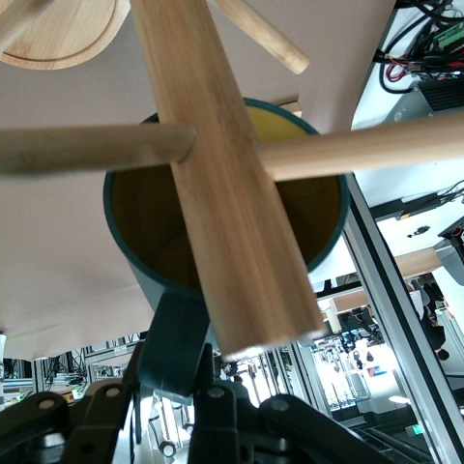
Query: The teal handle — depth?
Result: approximately 4.8 inches
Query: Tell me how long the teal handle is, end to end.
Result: approximately 1.2 inches
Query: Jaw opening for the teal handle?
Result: approximately 0.7 inches
